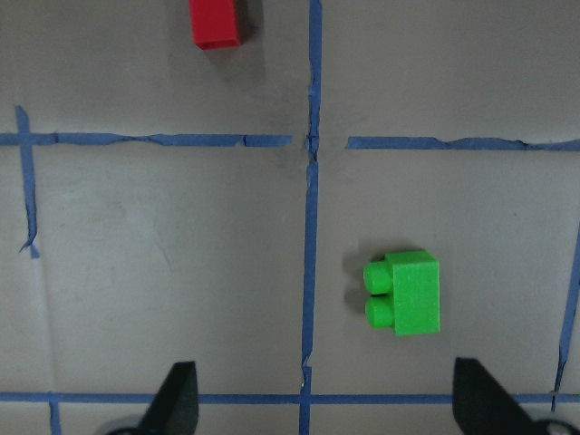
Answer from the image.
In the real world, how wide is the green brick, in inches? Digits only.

2.4

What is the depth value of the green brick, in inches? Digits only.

13.4

